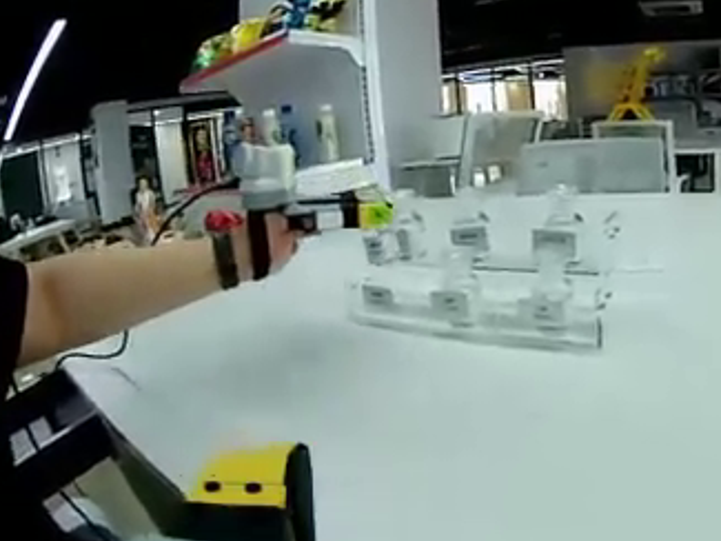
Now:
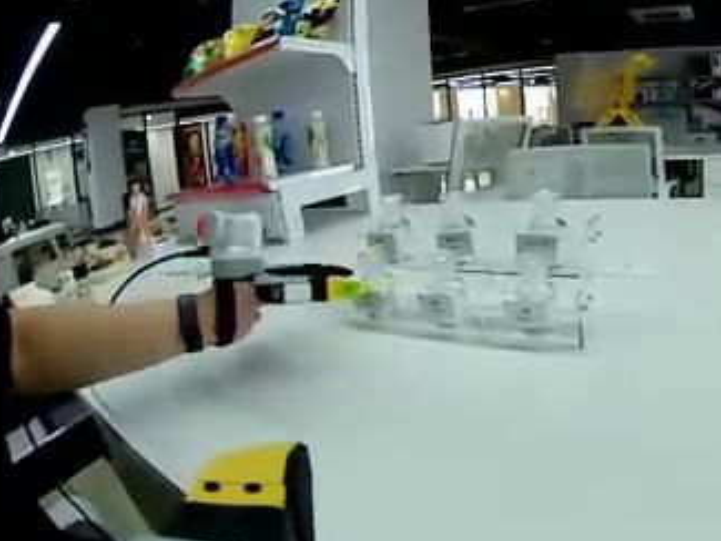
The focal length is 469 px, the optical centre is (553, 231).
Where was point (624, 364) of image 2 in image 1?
[641, 363]
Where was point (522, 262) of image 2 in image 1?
[539, 259]
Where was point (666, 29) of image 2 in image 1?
[676, 23]
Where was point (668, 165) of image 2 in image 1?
[679, 159]
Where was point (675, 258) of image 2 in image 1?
[690, 254]
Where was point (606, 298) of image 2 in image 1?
[623, 295]
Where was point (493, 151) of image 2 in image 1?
[504, 145]
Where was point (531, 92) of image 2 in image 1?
[540, 86]
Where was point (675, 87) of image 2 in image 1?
[684, 81]
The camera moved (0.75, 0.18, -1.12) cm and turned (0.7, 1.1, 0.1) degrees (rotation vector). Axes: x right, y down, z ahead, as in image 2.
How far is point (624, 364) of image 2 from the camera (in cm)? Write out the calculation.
Same point in image 1: (641, 363)
Lens distortion: small
With the camera's turn undone = (641, 363) rotated by (-0.7, -1.1, -0.1) degrees = (632, 369)
Parallax in x = 632 − 624 = 8 px, too small to triangulate
Estimated depth ≈ 45.5 cm
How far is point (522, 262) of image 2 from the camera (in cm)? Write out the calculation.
Same point in image 1: (539, 259)
Lens distortion: small
With the camera's turn undone = (539, 259) rotated by (-0.7, -1.1, -0.1) degrees = (530, 265)
Parallax in x = 530 − 522 = 8 px, too small to triangulate
Estimated depth ≈ 53.2 cm
